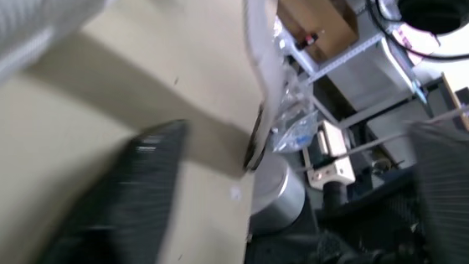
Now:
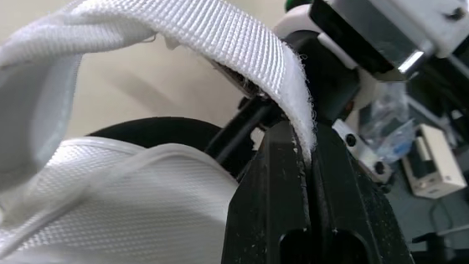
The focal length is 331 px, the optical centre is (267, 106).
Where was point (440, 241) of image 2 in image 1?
[336, 187]
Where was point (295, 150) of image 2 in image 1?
on the gripper
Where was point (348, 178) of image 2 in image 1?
on the gripper
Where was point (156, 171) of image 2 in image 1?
out of view
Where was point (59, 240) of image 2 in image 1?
out of view
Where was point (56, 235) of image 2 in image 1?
out of view
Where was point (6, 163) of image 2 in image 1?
out of view
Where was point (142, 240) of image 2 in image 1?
out of view
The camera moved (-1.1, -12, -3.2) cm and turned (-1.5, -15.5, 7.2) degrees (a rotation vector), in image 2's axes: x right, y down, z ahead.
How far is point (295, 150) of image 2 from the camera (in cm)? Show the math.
Match in image 1: it moves with the camera, so can't triangulate
Depth by eye ~ 7.4 cm
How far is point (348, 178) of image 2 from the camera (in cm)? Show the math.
Match in image 1: it moves with the camera, so can't triangulate
Depth by eye ~ 6.8 cm
